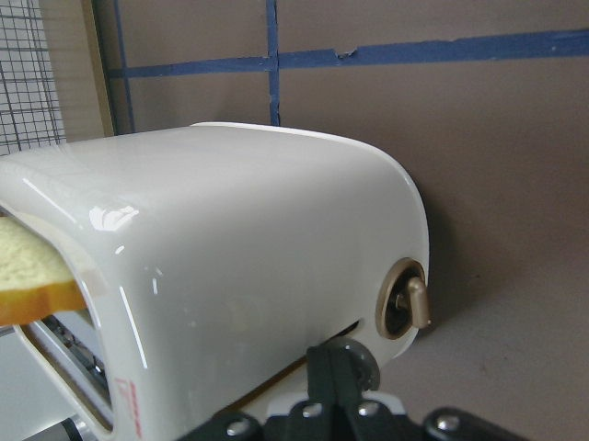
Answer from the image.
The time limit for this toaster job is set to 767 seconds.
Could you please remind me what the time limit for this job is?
The time limit for this job is 767 seconds.
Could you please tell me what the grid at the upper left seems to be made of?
Metal wire
how far the spot at pixel (306, 122) from the spot at pixel (71, 87)
Use mm.
~407 millimetres
Compare the spot at pixel (143, 66) with the round bronze knob at (405, 308): which one is closer to the camera?
The round bronze knob at (405, 308) is closest.
Determine the distance from the spot at pixel (271, 110) to the round bronze knob at (405, 308). Use mm.
Somewhere around 167 millimetres.
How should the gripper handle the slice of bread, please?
Hold it gently by its edges so that it doesn't get squashed or torn.
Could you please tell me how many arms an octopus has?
An octopus has eight arms.
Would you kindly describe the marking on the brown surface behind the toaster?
Strips of blue tape cross each other to form lines on it.
